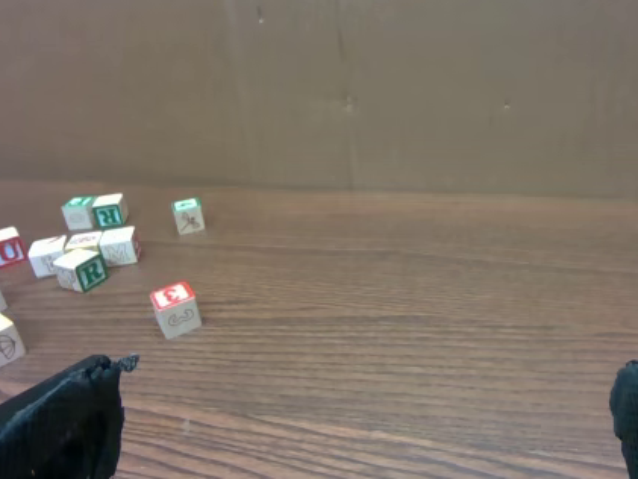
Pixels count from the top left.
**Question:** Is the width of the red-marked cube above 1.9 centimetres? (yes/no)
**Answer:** yes

